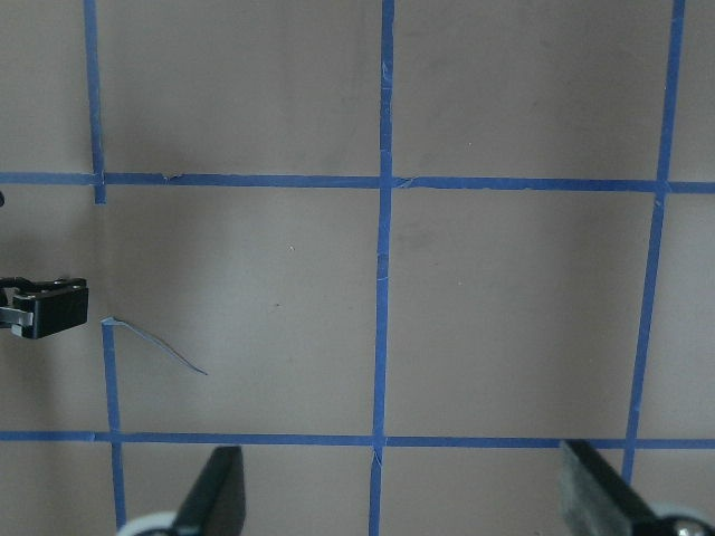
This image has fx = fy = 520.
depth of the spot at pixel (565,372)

Roughly 0.476 meters.

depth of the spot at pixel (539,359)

Roughly 0.474 meters.

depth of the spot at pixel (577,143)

Roughly 0.440 meters.

